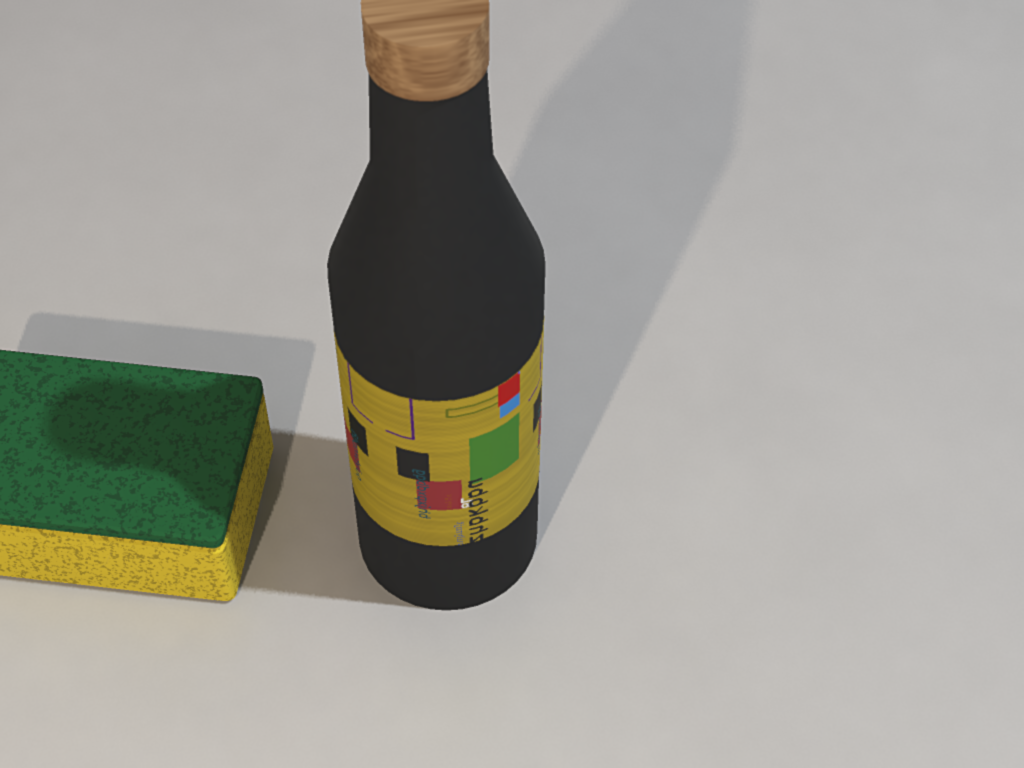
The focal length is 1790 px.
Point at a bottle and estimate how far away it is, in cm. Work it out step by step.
Location: (438, 319)
Opposite edges: (331, 305), (543, 305)
Span in pixels = 543 - 331 = 212 px
Actual span ≈ 5.8 cm
Depth = focal length × actual span / span in pixels = 1790 × 5.8 / 212 = 49.0 cm
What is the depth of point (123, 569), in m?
0.576
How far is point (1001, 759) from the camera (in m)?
0.554
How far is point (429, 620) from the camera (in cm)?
58.2
